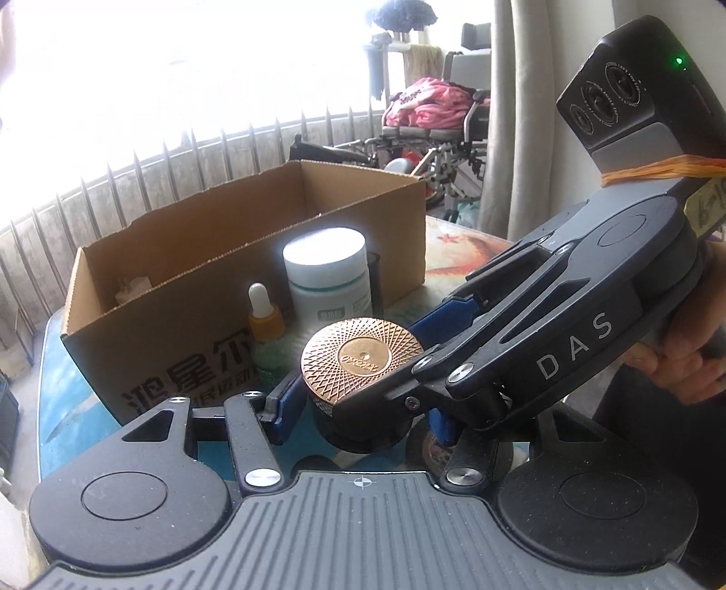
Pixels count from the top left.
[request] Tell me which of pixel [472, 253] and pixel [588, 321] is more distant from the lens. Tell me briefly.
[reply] The more distant is pixel [472, 253].
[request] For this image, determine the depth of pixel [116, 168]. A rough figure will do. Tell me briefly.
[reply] That's 124 cm.
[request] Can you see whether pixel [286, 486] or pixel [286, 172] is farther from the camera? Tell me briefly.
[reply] Pixel [286, 172] sits farther back.
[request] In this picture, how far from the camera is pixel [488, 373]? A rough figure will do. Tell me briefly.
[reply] Maybe 8 cm.
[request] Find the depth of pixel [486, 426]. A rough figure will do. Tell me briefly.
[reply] Estimated at 8 cm.
